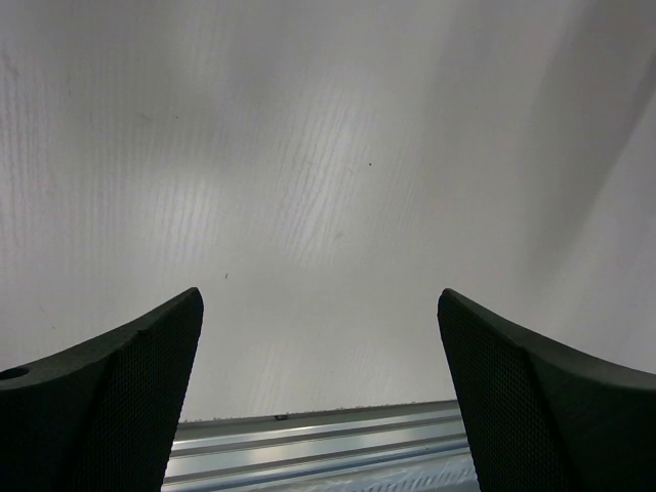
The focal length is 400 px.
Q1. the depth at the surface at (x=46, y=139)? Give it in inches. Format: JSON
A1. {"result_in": 7.6}

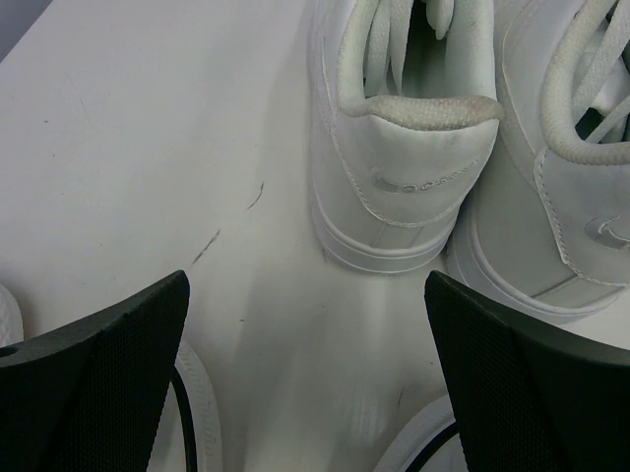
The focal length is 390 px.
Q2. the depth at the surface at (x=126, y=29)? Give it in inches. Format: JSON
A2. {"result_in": 11.5}

